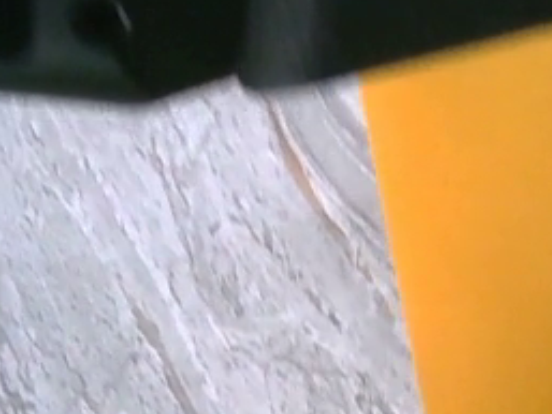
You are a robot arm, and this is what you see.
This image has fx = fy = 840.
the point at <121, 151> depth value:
17.5 centimetres
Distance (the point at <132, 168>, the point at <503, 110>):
9.1 centimetres
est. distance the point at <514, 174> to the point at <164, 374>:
9.5 centimetres
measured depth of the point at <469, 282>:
10.7 centimetres
